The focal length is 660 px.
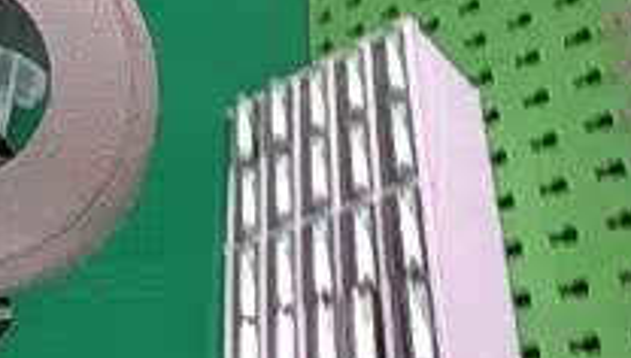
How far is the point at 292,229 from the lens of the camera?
591 millimetres

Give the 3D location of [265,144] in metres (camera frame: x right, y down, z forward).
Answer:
(-0.050, -0.033, 0.649)

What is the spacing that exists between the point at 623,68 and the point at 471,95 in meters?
0.139

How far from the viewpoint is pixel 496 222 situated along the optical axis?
2.061 feet

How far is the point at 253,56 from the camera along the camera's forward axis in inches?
31.42

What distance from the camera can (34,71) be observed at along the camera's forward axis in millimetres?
358

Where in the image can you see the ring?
(86, 153)

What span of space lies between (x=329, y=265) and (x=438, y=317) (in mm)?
110

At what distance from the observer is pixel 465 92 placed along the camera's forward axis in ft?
2.216

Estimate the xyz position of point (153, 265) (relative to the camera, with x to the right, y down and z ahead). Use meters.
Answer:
(-0.142, 0.075, 0.559)

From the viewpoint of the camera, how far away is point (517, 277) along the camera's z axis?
61.0 centimetres

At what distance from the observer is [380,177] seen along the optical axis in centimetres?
55.5

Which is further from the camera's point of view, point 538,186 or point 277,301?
point 538,186

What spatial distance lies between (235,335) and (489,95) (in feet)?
1.193

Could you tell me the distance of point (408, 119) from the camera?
1.830 ft

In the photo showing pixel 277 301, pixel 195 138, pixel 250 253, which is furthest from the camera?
pixel 195 138

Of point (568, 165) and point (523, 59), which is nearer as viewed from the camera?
point (568, 165)

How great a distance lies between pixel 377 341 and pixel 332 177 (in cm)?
16.1
